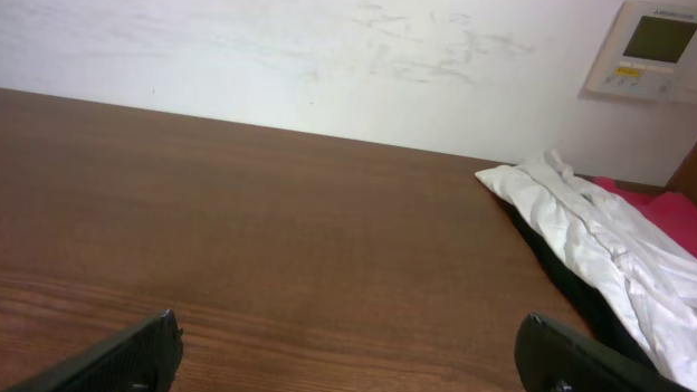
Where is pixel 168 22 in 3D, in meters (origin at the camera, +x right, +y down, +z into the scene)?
(-0.275, -0.264, 0.548)

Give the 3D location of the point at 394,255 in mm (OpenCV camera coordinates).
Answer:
(49, 63, 385)

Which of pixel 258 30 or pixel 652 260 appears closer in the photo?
pixel 652 260

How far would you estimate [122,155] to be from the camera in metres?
0.485

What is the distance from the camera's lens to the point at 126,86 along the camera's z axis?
1.971 ft

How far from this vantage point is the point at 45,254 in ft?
1.063

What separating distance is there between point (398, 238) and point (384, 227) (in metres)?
0.024

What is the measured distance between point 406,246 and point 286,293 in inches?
5.74

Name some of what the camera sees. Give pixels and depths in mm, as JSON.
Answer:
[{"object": "wall control panel", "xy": [657, 47], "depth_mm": 534}]

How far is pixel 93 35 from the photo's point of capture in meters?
0.562

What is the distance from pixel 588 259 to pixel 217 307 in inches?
14.48

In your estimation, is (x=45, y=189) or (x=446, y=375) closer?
(x=446, y=375)

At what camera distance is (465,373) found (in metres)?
0.277

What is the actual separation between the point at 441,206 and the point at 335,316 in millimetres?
239

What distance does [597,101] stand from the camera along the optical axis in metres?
0.580

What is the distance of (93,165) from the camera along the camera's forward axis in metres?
0.455

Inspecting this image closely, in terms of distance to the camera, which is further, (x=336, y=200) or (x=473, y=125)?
(x=473, y=125)

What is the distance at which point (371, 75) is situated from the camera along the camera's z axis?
22.66 inches
